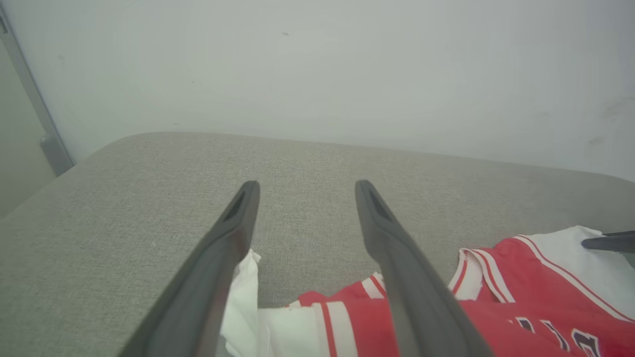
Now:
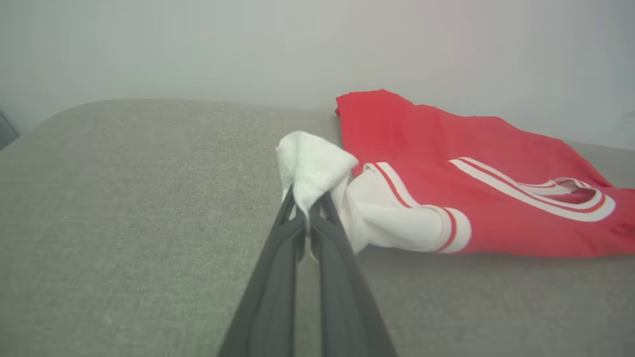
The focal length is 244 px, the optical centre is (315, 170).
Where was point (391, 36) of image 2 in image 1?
[363, 86]
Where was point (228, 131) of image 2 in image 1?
[235, 151]
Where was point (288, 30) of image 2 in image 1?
[285, 83]
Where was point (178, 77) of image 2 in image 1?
[202, 116]
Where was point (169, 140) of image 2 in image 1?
[195, 156]
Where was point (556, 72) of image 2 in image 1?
[506, 108]
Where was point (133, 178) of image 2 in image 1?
[171, 177]
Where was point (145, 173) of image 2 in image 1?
[178, 174]
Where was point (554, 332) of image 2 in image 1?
[432, 271]
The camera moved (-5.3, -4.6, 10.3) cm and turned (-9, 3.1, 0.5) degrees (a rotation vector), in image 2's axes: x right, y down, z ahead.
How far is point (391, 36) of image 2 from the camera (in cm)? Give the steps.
Match in image 1: (363, 86)
Lens distortion: small
Without the rotation = (363, 86) rotated by (9, -3.1, -0.5) degrees = (351, 41)
Disparity in x = 351 - 391 = -40 px
Pixels from centre = 351 - 315 = 36 px
Depth = (focal length × move right - pixels from centre × move ahead) / disparity = (244 × (-5.3) - 36 × 10.3) / (-40) = (-1293.2 - 370.8) / (-40) = -1664 / (-40) = 41.6 cm
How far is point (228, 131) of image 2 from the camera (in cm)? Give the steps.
Match in image 1: (235, 151)
Lens distortion: small
Without the rotation = (235, 151) rotated by (9, -3.1, -0.5) degrees = (217, 112)
Disparity in y = 112 - 131 = -19 px
Pixels from centre = 112 - 170 = -58 px
Depth = (focal length × move down - pixels from centre × move ahead) / disparity = (244 × (-4.6) - (-58) × 10.3) / (-19) = (-1122.4 - (-597.4)) / (-19) = -525 / (-19) = 27.6 cm
